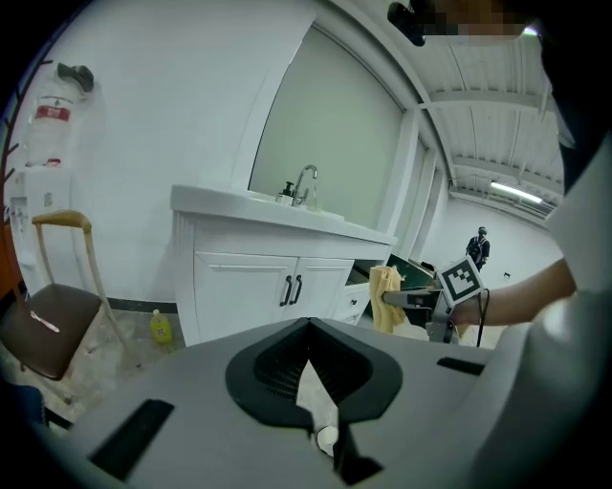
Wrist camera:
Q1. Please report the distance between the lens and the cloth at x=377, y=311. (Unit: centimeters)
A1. approx. 29.3 cm

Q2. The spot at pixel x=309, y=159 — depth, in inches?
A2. approx. 39.2 in

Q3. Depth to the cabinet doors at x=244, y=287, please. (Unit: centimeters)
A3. approx. 38.8 cm

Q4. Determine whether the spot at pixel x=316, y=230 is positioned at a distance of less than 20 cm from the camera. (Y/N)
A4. N

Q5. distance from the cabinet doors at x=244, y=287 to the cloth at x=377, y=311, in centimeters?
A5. approx. 35.4 cm

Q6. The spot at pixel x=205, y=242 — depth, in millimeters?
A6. approx. 293 mm

